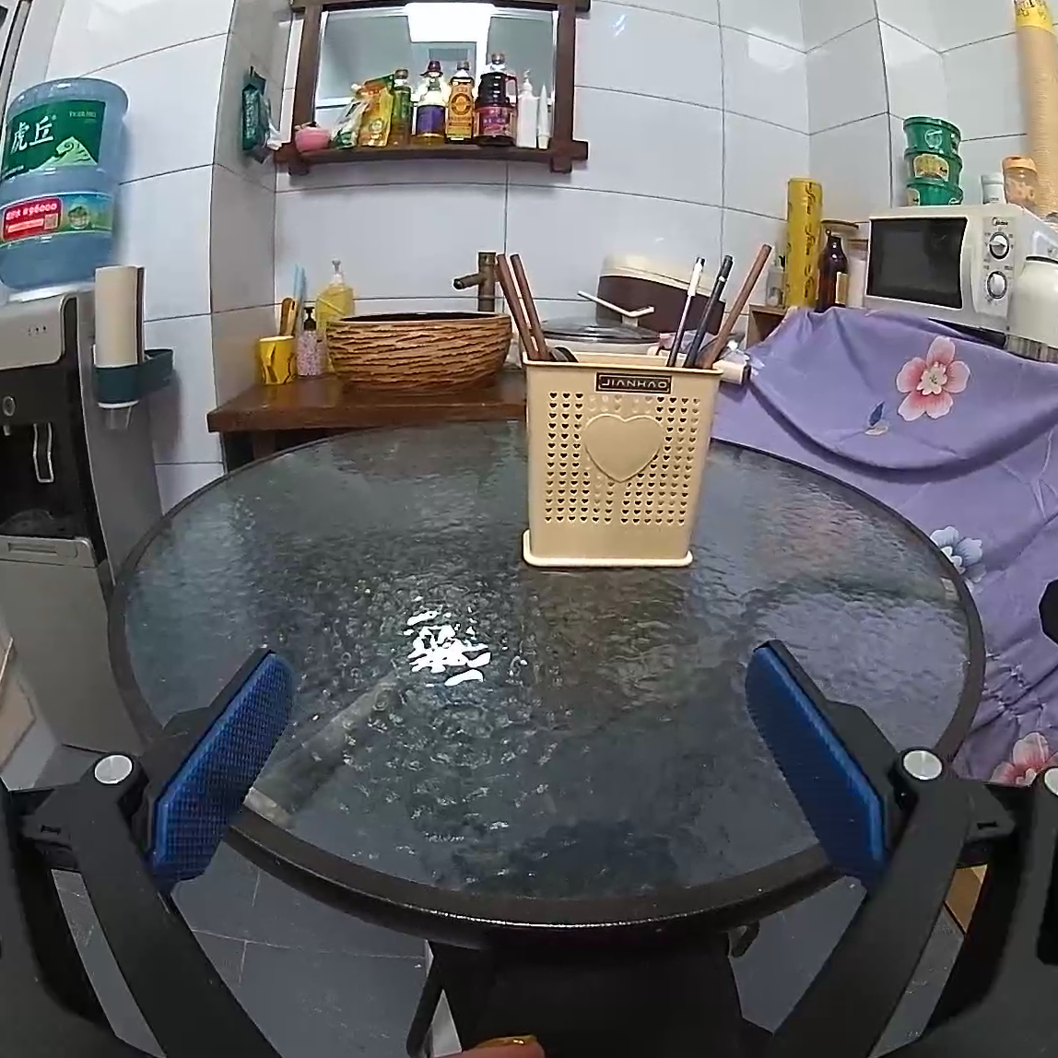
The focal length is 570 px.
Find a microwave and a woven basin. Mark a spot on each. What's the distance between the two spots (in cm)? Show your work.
Microwave: at (945, 266), depth: about 81.4 cm
Woven basin: at (416, 345), depth: about 97.7 cm
Offset across the image: about 103.4 cm
Depth offset = 97.7 - 81.4 = 16.3 cm
Total distance = sqrt(offset across the image^2 + depth offset^2) = sqrt(103.4^2 + 16.3^2) = 104.7 cm
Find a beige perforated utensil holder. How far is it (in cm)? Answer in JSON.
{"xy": [617, 470], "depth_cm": 40.3}
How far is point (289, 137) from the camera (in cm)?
114.7
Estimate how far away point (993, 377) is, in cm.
64.9
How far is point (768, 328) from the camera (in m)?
1.406
